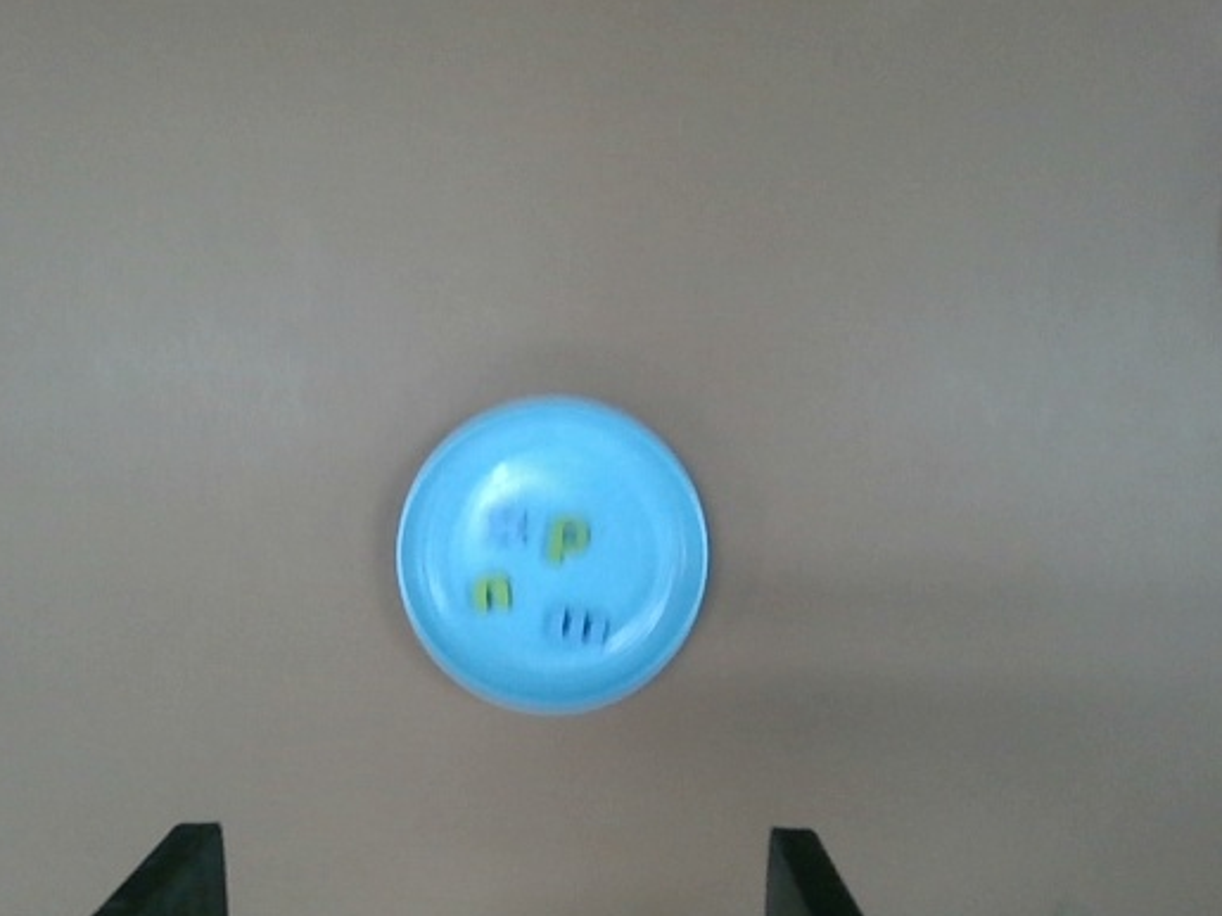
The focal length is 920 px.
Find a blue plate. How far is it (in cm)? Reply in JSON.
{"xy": [554, 535], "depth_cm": 61.1}
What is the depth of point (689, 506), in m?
0.592
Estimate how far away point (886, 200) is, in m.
0.604
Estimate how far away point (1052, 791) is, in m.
0.638
